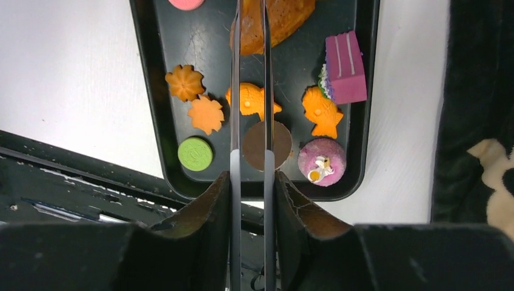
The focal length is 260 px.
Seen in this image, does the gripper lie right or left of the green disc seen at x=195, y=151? Right.
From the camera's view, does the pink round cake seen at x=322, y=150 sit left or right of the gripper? Right.
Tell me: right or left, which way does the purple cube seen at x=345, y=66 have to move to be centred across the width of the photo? Left.
